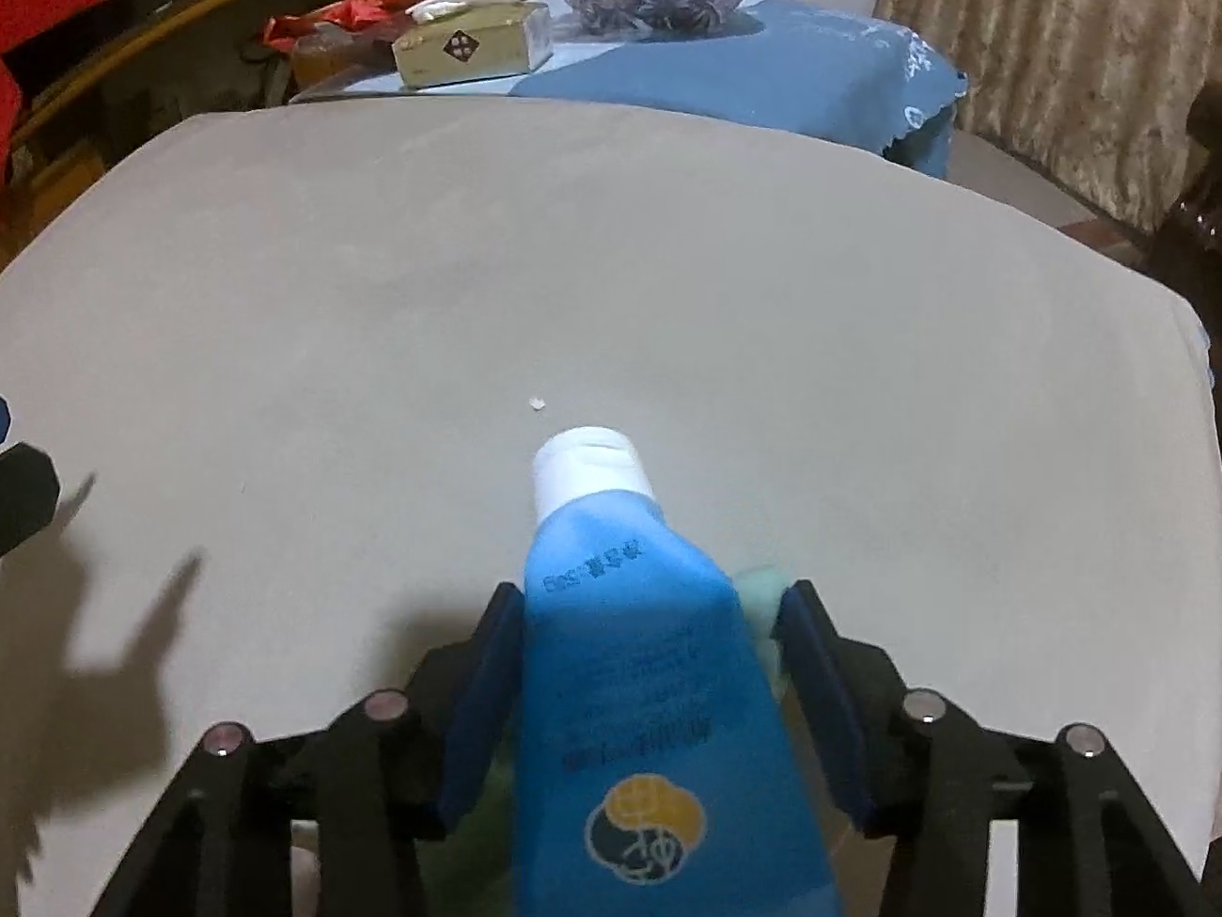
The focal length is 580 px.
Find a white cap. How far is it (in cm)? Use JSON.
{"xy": [592, 465], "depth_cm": 13.4}
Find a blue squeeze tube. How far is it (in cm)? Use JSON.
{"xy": [654, 687], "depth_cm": 9.3}
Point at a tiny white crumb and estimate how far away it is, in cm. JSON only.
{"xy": [538, 403], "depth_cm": 16.7}
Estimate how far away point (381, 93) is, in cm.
39.9
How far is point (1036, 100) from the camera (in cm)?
131.2
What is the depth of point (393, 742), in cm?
6.8
